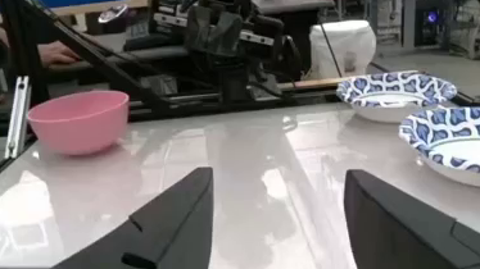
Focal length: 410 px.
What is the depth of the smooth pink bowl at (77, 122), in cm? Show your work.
Physical size ≈ 12.6 cm
Edges: (33, 131), (127, 116)
Size in pixels = √((127 - 33)² + (131 - 116)²) = 95 px
Distance = focal length × physical size / size in pixels = 410 × 12.6 / 95 = 54.4 cm
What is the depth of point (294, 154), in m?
0.532
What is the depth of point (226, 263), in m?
0.351
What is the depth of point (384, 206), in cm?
8.1
